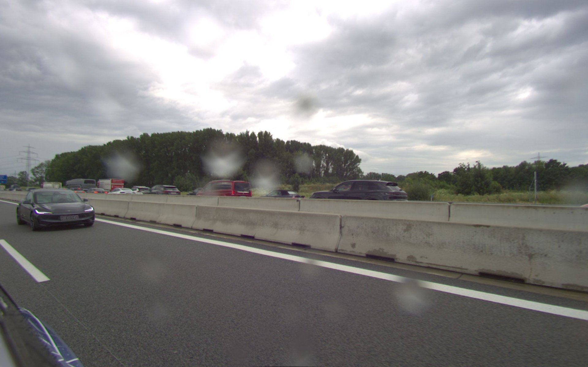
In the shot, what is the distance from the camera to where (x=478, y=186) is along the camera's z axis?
45785 millimetres

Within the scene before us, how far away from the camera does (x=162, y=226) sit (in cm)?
1200

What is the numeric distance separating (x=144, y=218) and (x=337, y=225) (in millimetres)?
9746

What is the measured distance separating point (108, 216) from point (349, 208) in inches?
495

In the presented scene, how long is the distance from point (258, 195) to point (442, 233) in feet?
35.4

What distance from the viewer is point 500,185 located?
1980 inches

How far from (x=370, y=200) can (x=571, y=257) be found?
7.02 metres

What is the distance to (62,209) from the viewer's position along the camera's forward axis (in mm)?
13272

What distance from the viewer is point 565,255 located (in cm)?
435

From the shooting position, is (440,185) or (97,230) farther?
(440,185)

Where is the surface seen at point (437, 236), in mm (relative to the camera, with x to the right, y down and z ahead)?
(2648, 944, 5479)

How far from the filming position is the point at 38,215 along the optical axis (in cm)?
1252

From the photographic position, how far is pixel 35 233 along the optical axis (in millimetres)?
10063

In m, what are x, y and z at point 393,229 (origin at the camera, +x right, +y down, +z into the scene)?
(2.05, 0.90, 6.03)

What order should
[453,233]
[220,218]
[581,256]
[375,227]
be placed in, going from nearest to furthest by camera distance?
1. [581,256]
2. [453,233]
3. [375,227]
4. [220,218]

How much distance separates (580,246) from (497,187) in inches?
2167

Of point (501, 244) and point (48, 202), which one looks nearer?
point (501, 244)

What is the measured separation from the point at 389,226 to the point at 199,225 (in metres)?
6.71

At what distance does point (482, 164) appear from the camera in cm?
4804

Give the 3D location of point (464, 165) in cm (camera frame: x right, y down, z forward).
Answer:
(2872, -270, 5002)

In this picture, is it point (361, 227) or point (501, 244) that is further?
point (361, 227)

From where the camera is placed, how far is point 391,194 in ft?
41.3

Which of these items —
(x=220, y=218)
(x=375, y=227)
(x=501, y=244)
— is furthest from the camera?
(x=220, y=218)
